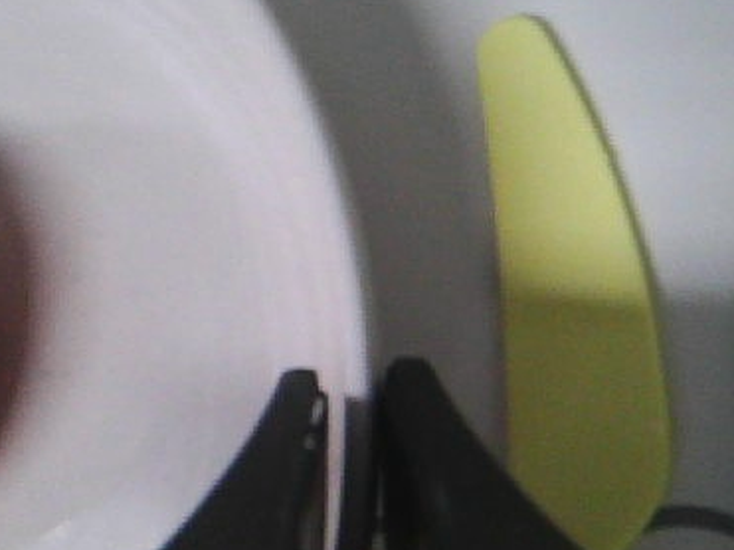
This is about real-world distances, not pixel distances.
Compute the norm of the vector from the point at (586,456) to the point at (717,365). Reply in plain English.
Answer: The distance is about 2.2 centimeters.
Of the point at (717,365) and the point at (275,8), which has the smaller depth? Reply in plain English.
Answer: The point at (717,365), by the look of it.
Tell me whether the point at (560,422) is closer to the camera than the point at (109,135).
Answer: Yes
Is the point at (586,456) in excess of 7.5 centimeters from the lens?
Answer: Yes
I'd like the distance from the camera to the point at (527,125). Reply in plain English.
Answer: Close to 14.7 centimeters.
